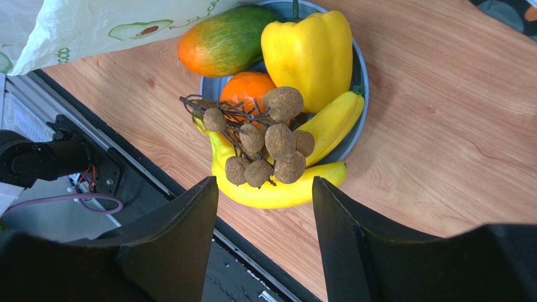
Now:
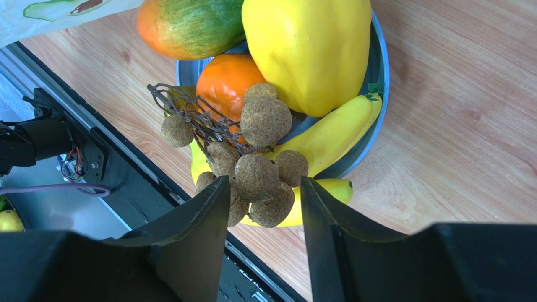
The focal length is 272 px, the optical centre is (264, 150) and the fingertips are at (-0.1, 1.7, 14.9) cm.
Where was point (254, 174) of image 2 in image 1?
[281, 134]
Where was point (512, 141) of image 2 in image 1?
[459, 127]
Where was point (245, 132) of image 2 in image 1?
[272, 109]
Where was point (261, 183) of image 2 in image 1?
[286, 140]
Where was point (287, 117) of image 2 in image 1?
[301, 99]
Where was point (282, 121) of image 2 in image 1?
[298, 101]
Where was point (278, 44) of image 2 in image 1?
[290, 56]
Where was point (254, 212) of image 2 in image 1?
[277, 170]
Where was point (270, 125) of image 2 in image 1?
[290, 103]
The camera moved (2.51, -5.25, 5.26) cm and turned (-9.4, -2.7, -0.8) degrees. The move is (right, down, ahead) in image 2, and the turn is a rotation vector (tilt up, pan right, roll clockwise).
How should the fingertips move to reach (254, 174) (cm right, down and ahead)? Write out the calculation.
Same point in image 1: (281, 134)
Lens distortion: small
With the camera's turn undone = (281, 134) rotated by (9.4, 2.7, 0.8) degrees = (295, 89)
Shift in y = 89 − 174 = -85 px
Pixels from centre = 89 − 150 = -61 px
Depth = (focal length × move down − pixels from centre × move ahead) / shift = (272 × (-5.25) − (-61) × 5.26) / (-85) = (-1428 − (-320.86)) / (-85) = -1107.14 / (-85) = 13.0 cm
Right of the camera = (x − centre x) × depth / focal length = (254 − 264) × 13.0 / 272 = -0.5 cm
Down from the camera = (y − centre y) × depth / focal length = (174 − 150) × 13.0 / 272 = 1.1 cm
Offset = (right, down, depth) − fingertips = (-0.5, 1.1, 13.0) − (-0.1, 1.7, 14.9) = (-0.4, -0.6, -1.9) cm
Would the fingertips close on that exact spot? maybe
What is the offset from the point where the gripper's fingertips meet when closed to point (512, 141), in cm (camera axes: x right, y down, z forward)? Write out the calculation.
Same point in image 1: (459, 127)
Lens distortion: small
With the camera's turn undone = (459, 127) rotated by (9.4, 2.7, 0.8) degrees = (486, 82)
Shift in y = 82 − 141 = -59 px
Pixels from centre = 82 − 150 = -68 px
Depth = (focal length × move down − pixels from centre × move ahead) / shift = (272 × (-5.25) − (-68) × 5.26) / (-59) = (-1428 − (-357.68)) / (-59) = -1070.32 / (-59) = 18.1 cm
Right of the camera ≈ 16.7 cm
Down from the camera ≈ -0.6 cm
Offset = (right, down, depth) − fingertips = (16.7, -0.6, 18.1) − (-0.1, 1.7, 14.9) = (16.8, -2.3, 3.2) cm
Would the fingertips close on that exact spot? no
